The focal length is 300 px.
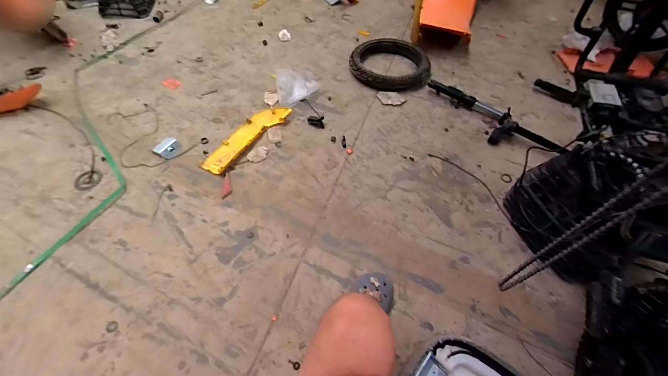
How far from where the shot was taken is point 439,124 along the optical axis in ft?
4.126

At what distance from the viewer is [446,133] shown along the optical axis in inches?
49.88

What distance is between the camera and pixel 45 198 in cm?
100.8

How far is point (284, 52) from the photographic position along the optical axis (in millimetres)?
1501

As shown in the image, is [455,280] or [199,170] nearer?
[455,280]

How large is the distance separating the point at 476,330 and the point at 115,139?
1.386 metres

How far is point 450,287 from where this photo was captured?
85.8 cm

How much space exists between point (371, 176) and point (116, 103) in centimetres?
113.0

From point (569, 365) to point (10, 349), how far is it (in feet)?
4.591

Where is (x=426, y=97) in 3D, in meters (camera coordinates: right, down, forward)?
(0.416, -0.407, 1.363)

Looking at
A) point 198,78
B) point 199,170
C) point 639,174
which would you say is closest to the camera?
point 639,174

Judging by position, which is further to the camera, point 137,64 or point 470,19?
point 470,19

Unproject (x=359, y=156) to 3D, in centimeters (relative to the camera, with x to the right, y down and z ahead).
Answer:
(9.8, -12.1, 114.7)

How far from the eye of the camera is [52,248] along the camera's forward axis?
0.896 m

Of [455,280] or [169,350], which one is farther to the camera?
[455,280]

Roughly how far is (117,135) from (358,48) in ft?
3.663

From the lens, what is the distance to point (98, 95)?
1.322 metres

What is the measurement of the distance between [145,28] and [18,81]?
61.7cm

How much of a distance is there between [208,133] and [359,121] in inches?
23.83

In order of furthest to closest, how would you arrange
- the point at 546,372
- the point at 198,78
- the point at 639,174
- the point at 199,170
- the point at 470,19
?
the point at 470,19, the point at 198,78, the point at 199,170, the point at 546,372, the point at 639,174

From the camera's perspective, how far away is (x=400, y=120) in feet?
4.188

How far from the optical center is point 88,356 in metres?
0.737

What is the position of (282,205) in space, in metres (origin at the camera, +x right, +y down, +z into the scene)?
(-0.170, 0.058, 1.005)
